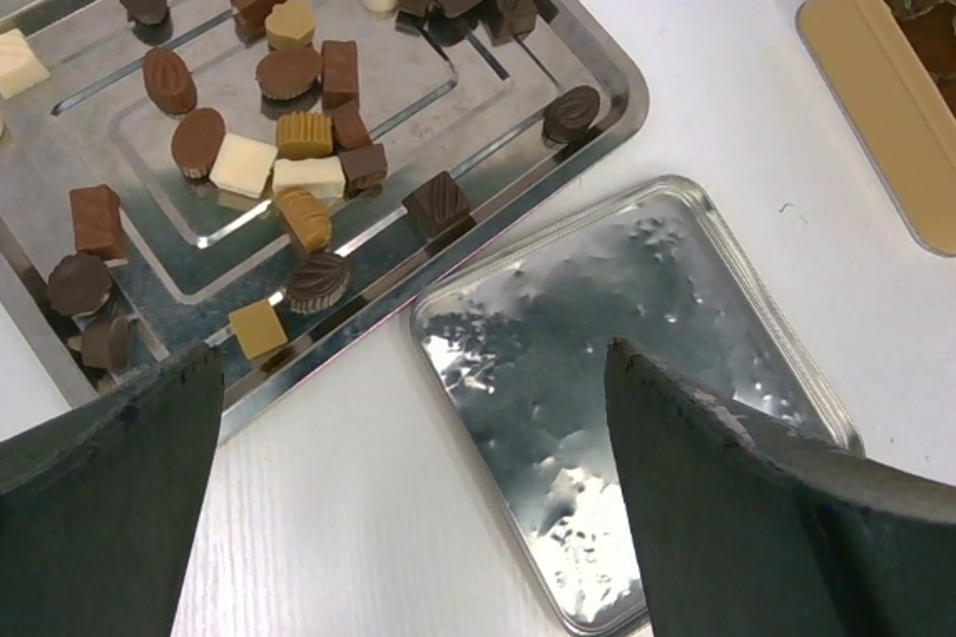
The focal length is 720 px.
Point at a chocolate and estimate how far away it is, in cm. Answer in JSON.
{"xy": [171, 87], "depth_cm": 37.2}
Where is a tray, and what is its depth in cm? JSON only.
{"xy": [455, 91], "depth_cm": 40.8}
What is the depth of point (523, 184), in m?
0.396
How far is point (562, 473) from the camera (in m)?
0.350
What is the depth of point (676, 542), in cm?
10.5
